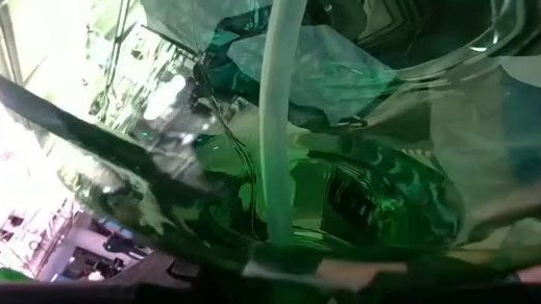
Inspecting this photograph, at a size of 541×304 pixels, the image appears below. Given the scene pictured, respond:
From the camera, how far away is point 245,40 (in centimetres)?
9.1

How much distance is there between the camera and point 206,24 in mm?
90

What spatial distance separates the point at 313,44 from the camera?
0.092 metres

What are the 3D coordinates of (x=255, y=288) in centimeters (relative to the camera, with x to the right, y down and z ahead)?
(-0.4, 3.4, 8.3)

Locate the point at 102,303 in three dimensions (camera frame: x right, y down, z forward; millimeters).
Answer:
(-18, 16, 35)

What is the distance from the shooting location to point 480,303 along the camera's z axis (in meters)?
0.043

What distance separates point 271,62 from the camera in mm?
92

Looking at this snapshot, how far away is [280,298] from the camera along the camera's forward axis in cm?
8.5

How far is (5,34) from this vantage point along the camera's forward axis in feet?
0.290

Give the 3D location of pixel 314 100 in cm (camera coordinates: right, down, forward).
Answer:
(1.2, -1.4, 9.5)

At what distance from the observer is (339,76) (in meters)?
0.094

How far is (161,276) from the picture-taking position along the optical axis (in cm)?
5.9
